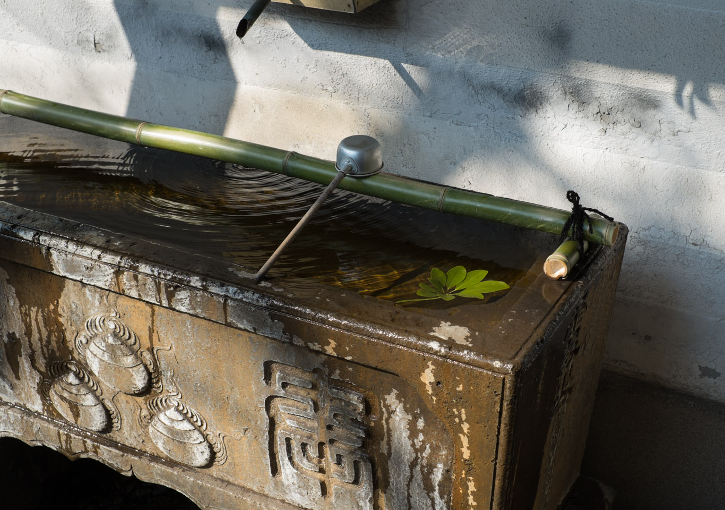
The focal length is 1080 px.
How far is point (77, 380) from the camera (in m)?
1.980
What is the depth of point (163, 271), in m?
1.766
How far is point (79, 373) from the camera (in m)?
1.972
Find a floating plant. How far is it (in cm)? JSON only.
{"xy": [456, 284], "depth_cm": 177.9}
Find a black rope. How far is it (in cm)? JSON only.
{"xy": [578, 220], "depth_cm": 183.0}
